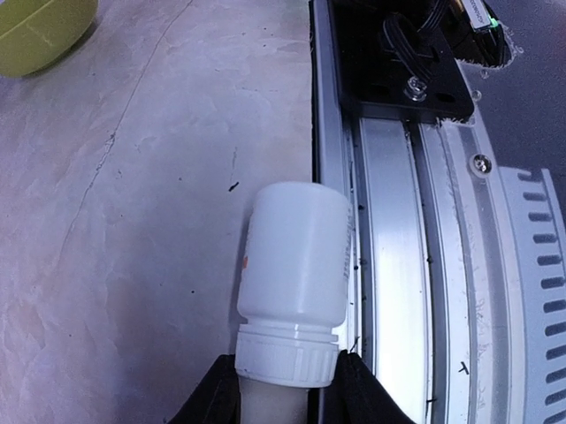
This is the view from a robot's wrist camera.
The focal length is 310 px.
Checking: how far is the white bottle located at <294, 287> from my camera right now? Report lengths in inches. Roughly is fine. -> 3 in
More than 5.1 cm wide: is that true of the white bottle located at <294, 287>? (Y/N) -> N
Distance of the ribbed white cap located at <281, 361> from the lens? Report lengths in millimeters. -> 77 mm
